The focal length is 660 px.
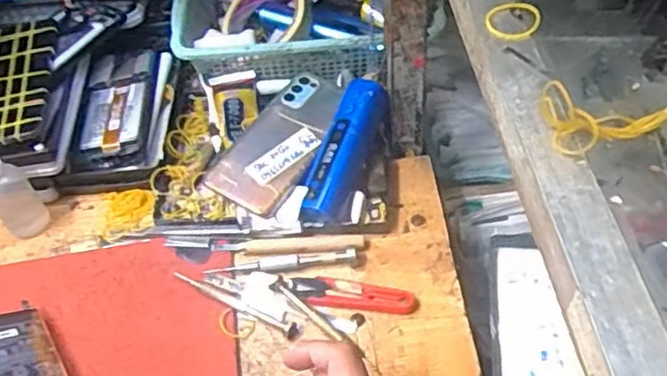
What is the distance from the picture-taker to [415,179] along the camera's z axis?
595 millimetres

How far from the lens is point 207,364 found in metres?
0.482

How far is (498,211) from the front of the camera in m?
0.666

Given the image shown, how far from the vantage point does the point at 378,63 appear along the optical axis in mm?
649

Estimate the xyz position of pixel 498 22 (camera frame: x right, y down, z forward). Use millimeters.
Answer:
(92, -92, 367)

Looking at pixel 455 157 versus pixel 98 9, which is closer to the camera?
pixel 98 9

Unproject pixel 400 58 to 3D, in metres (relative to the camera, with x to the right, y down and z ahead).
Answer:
(0.056, -0.108, 0.549)

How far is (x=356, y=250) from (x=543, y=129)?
10.06 inches

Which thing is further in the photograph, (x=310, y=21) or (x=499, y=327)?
(x=310, y=21)

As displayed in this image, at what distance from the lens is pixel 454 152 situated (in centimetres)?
74.2

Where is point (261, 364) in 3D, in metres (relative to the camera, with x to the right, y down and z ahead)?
(-0.053, 0.131, 0.489)

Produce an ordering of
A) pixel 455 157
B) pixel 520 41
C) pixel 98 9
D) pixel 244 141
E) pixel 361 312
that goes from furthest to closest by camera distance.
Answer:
pixel 455 157, pixel 98 9, pixel 244 141, pixel 361 312, pixel 520 41

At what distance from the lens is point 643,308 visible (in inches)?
9.73

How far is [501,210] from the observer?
0.667 meters

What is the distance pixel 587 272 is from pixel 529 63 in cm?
12.9

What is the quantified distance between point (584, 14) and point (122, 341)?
39.3 centimetres

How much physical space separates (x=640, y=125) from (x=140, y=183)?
435mm

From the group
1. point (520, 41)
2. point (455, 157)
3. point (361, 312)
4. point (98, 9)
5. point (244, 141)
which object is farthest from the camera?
point (455, 157)

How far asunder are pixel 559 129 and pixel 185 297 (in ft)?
1.086

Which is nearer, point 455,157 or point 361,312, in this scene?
point 361,312

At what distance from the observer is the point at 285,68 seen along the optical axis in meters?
0.651

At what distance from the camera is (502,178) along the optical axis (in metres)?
0.717

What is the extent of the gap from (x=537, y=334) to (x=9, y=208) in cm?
47.2
